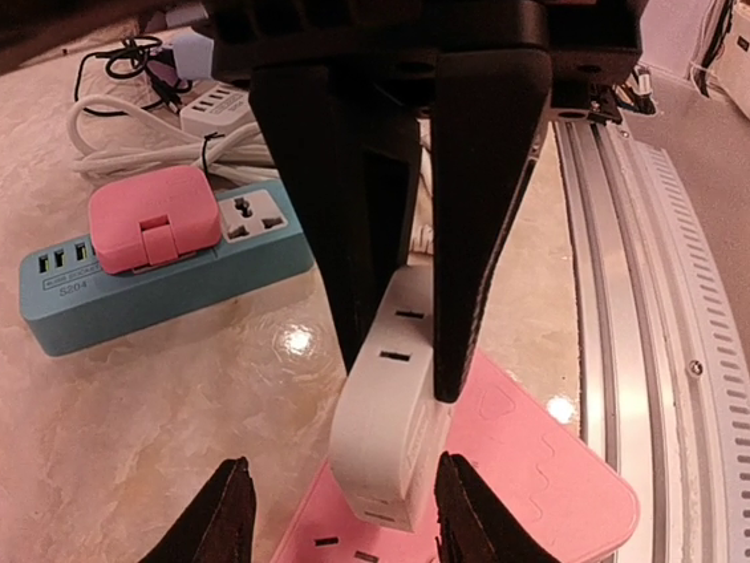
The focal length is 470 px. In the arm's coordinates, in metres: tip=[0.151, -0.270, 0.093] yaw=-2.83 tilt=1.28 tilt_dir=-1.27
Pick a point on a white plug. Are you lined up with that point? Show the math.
White plug: at (390, 422)
Going straight down, the gripper lands at: (343, 477)
Gap right in the image ~ 0.008 m
Gap up in the image ~ 0.007 m
Image right, in the arm's axes = (cos(yaw), sin(yaw)) = (cos(-2.83), sin(-2.83)) = (-0.952, -0.307)
Image up, in the arm's axes = (-sin(yaw), cos(yaw)) = (0.307, -0.952)
Move = gap right * image right + gap up * image up = 0.008 * (-0.952, -0.307) + 0.007 * (0.307, -0.952) = (-0.005, -0.009) m
Goal = tip + move = (0.151, -0.270) + (-0.005, -0.009) = (0.146, -0.279) m
Distance to move = sqrt((-0.005)**2 + (-0.009)**2) = 0.010 m
Lined up (within 0.02 m)? 0.010 < 0.02, so yes
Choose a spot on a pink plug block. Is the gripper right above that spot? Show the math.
Pink plug block: at (151, 218)
Going straight down, the gripper lands at: (343, 477)
Gap right in the image ~ -0.089 m
Gap up in the image ~ 0.133 m
Image right, in the arm's axes = (cos(yaw), sin(yaw)) = (cos(-2.83), sin(-2.83)) = (-0.952, -0.307)
Image up, in the arm's axes = (-sin(yaw), cos(yaw)) = (0.307, -0.952)
Move = gap right * image right + gap up * image up = -0.089 * (-0.952, -0.307) + 0.133 * (0.307, -0.952) = (0.126, -0.099) m
Goal = tip + move = (0.151, -0.270) + (0.126, -0.099) = (0.277, -0.369) m
Distance to move = sqrt(0.126**2 + (-0.099)**2) = 0.160 m
Lined up (within 0.02 m)? 0.160 >= 0.02, so no
